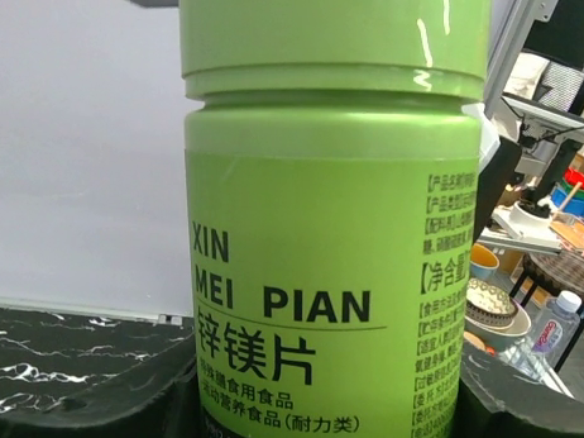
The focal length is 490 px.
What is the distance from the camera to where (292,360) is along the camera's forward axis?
7.0 cm

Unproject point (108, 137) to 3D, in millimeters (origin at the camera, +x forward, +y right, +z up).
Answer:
(672, -238, 105)

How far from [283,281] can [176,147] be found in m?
0.648

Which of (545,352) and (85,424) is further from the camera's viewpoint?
(545,352)

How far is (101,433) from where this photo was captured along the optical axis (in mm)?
58

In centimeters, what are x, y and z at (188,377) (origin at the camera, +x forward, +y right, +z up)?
(9.2, -1.9, -3.0)

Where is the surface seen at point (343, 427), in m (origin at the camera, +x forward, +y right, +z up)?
(0.072, 0.008, -0.031)

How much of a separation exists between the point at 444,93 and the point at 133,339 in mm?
689

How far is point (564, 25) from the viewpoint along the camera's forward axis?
2.474ft

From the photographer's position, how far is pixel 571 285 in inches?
59.56

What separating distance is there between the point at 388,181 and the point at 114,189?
69.0 cm

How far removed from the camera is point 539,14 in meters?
0.750

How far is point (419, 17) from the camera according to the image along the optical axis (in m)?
0.063

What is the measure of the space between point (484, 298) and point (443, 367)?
80.4 centimetres

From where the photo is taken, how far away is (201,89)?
71 millimetres

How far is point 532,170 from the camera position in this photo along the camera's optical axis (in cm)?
86.7

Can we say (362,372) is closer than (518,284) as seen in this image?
Yes

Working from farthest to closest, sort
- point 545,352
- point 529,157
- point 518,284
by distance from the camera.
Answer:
point 518,284 → point 529,157 → point 545,352

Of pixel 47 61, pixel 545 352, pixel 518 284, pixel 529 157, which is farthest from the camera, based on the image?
pixel 518 284

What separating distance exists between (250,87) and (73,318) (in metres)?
0.715

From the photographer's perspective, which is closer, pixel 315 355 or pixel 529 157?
pixel 315 355

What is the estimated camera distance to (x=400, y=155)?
0.210ft

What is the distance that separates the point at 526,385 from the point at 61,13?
0.657 meters
